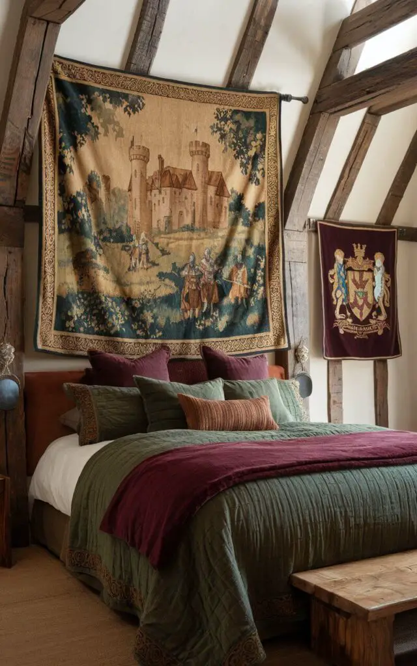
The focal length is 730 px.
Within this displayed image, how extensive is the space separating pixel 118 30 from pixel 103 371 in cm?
195

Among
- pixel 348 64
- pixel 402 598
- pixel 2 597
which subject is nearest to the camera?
pixel 402 598

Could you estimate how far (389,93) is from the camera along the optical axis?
430cm

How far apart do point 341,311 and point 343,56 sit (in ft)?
5.73

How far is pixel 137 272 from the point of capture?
4.42 meters

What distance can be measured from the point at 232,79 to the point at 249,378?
1.93 metres

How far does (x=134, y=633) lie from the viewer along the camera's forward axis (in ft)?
8.88

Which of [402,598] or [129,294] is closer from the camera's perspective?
[402,598]

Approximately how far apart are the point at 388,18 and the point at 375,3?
0.64ft

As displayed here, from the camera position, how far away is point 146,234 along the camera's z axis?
446 centimetres

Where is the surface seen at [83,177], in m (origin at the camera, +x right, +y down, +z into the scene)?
(-0.73, -0.90, 4.23)

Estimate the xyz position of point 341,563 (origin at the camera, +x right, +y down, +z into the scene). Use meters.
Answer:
(0.49, 0.85, 2.67)

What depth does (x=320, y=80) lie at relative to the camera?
487 cm

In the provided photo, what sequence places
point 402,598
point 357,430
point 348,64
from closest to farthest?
point 402,598 → point 357,430 → point 348,64

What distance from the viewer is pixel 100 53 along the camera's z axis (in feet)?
13.8

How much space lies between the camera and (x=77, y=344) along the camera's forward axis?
13.8 ft

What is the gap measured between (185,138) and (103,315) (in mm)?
1238

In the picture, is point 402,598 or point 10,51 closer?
point 402,598

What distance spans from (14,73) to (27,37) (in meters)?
0.20

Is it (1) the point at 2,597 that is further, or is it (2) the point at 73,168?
(2) the point at 73,168

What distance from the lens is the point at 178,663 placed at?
7.72 feet

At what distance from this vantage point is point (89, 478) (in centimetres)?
322

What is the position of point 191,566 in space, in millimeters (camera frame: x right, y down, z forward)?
(-56, 790, 2469)
